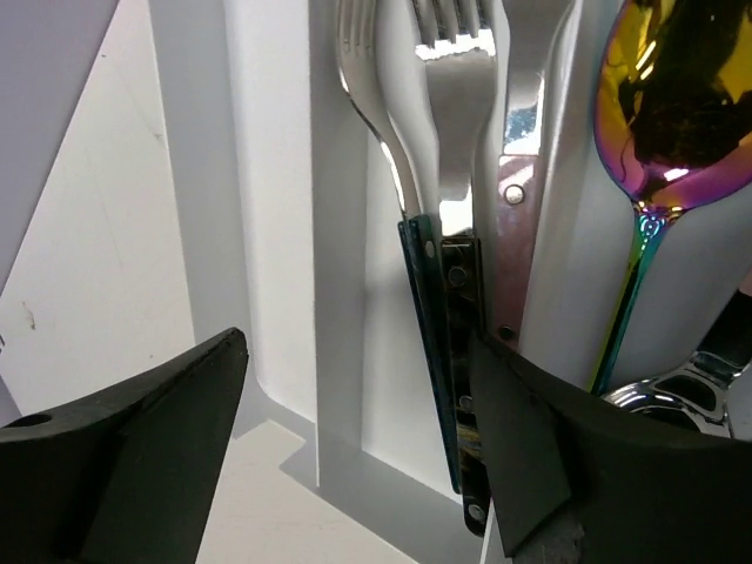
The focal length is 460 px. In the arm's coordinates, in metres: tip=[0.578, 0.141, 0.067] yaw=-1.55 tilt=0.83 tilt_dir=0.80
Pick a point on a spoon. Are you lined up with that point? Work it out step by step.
Spoon: at (675, 87)
Spot straight below the gripper: (427, 302)
Gap right in the picture ≈ 0.074 m
Gap up in the picture ≈ 0.074 m
Picture right, in the arm's axes = (cos(yaw), sin(yaw)) = (cos(-1.55), sin(-1.55)) = (0.021, -1.000)
Picture up, in the arm's axes = (-sin(yaw), cos(yaw)) = (1.000, 0.021)
Move = gap right × picture right + gap up × picture up = 0.074 × (0.021, -1.000) + 0.074 × (1.000, 0.021) = (0.076, -0.072) m
Target = tip + move = (0.578, 0.141) + (0.076, -0.072) = (0.654, 0.069) m
Length of the move = √(0.076² + (-0.072)²) = 0.105 m
Lined up (within 0.02 m)? 0.105 ≥ 0.02, so no
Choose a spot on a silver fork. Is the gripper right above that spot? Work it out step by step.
Silver fork: at (371, 105)
Spot straight below the gripper: (427, 302)
Gap right in the picture ≈ -0.019 m
Gap up in the picture ≈ 0.072 m
Picture right, in the arm's axes = (cos(yaw), sin(yaw)) = (cos(-1.55), sin(-1.55)) = (0.021, -1.000)
Picture up, in the arm's axes = (-sin(yaw), cos(yaw)) = (1.000, 0.021)
Move = gap right × picture right + gap up × picture up = -0.019 × (0.021, -1.000) + 0.072 × (1.000, 0.021) = (0.072, 0.021) m
Target = tip + move = (0.578, 0.141) + (0.072, 0.021) = (0.650, 0.162) m
Length of the move = √(0.072² + 0.021²) = 0.075 m
Lined up (within 0.02 m)? 0.075 ≥ 0.02, so no
